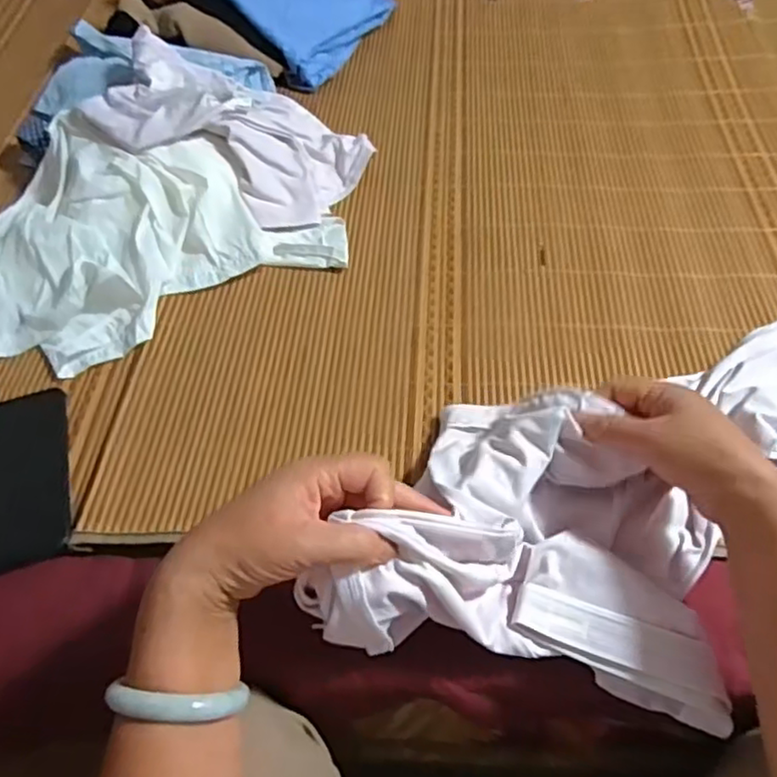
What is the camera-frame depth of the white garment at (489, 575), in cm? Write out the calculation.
Opposite edges: (300, 577), (698, 577)
Physical size across the line of sight ≈ 27.0 cm
Size in pixels = 698 − 300 = 398 px
Focal length ≈ 640 px
Depth = focal length × physical size / size in pixels = 640 × 27.0 / 398 = 43.4 cm
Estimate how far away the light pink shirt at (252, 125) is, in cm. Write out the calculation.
Opposite edges: (113, 87), (341, 201)
Physical size across the line of sight ≈ 28.6 cm
Size in pixels = √((341 − 113)² + (201 − 87)²) = 255 px
Depth = focal length × physical size / size in pixels = 640 × 28.6 / 255 = 71.8 cm
